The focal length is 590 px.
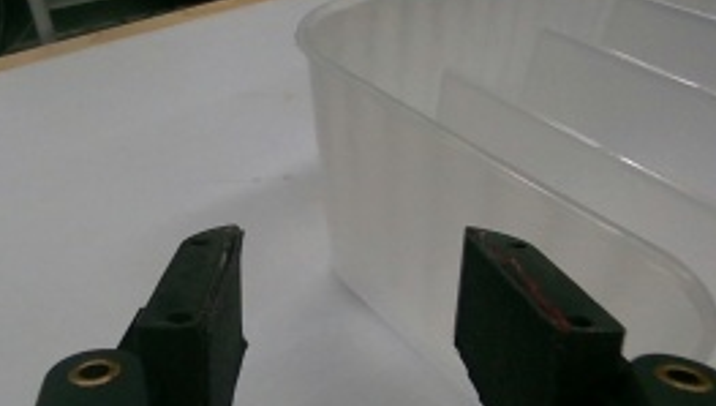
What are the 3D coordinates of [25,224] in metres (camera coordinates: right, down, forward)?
(-0.136, 0.009, 0.228)

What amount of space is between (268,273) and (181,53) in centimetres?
19.3

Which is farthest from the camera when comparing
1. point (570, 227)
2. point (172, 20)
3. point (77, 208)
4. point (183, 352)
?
point (172, 20)

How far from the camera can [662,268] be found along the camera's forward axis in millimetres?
94

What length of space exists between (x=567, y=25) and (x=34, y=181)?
24.0 centimetres

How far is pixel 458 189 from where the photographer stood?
13.1 centimetres

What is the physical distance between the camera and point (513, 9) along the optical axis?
0.237m

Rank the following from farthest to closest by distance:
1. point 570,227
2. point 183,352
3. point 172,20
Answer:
point 172,20 > point 570,227 > point 183,352

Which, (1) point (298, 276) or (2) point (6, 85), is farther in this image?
(2) point (6, 85)

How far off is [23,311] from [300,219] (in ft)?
0.360

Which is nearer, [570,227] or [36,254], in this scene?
[570,227]

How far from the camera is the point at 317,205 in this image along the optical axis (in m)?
0.249

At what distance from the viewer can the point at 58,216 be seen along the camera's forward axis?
0.233 metres

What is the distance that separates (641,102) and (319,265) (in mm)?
133

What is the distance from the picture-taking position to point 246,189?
0.254 meters

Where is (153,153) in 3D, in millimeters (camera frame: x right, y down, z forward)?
(-96, -23, 272)

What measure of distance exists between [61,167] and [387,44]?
0.525ft

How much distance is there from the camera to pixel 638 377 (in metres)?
0.069

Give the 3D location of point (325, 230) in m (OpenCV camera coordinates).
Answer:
(-0.014, 0.011, 0.237)

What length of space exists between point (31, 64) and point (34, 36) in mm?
1417

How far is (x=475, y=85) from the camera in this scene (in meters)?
0.218

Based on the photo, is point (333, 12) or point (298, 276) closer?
point (333, 12)

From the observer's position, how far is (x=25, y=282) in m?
0.205
